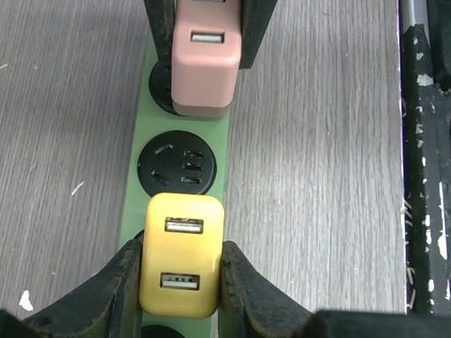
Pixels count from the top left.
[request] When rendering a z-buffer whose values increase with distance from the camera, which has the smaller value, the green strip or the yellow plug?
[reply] the yellow plug
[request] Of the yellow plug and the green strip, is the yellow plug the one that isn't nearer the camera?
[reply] no
